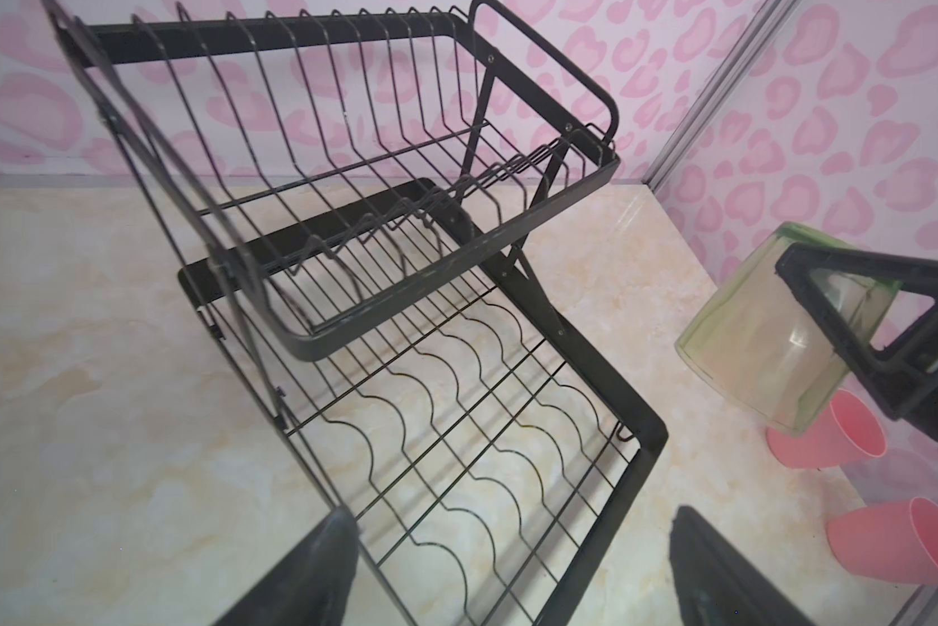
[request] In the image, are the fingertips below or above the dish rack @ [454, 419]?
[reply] below
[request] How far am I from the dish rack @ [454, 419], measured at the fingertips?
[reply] 30.4 cm
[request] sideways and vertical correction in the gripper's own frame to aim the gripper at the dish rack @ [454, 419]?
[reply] left 5.9 cm, then down 18.0 cm
